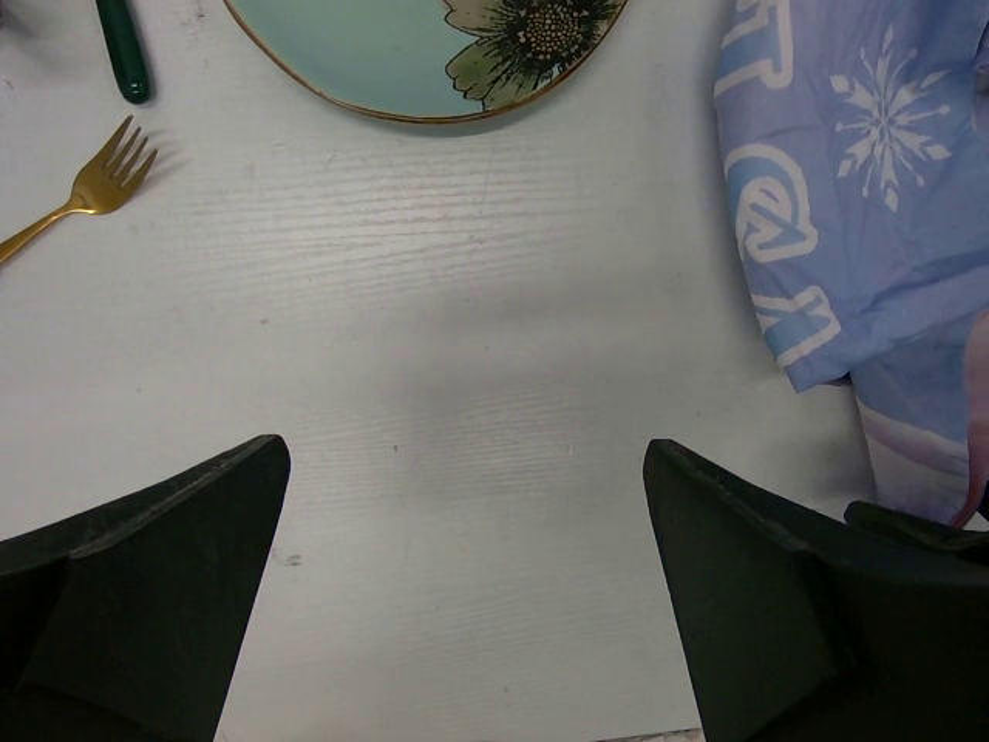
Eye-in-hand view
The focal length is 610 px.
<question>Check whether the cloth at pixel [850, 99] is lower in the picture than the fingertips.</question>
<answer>No.</answer>
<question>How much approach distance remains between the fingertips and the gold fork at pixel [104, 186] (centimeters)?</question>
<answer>The gold fork at pixel [104, 186] is 17.0 centimeters ahead.</answer>
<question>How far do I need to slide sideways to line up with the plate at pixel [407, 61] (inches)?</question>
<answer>Something like 1.3 inches left.</answer>
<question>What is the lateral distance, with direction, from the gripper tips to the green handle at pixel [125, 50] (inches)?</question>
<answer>Estimate: 6.3 inches left.</answer>
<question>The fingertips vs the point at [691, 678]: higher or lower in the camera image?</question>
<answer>The fingertips are higher in the camera image.</answer>
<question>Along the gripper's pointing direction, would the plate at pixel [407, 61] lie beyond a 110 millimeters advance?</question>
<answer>yes</answer>
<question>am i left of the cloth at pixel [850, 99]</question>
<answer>yes</answer>
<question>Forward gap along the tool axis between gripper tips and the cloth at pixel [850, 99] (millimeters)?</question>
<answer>210 millimeters more.</answer>
